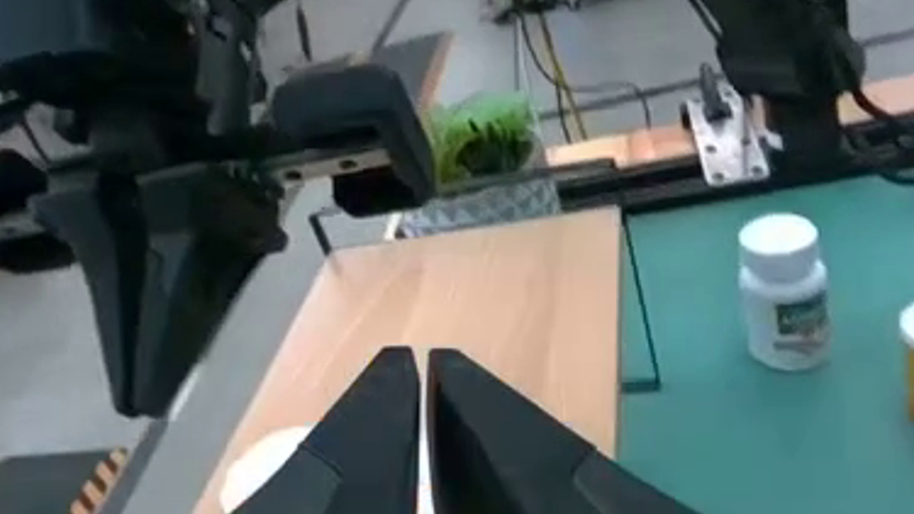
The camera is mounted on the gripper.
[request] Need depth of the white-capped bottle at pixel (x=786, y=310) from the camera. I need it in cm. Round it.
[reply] 49 cm.
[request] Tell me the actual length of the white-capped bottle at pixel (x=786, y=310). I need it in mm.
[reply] 100 mm.
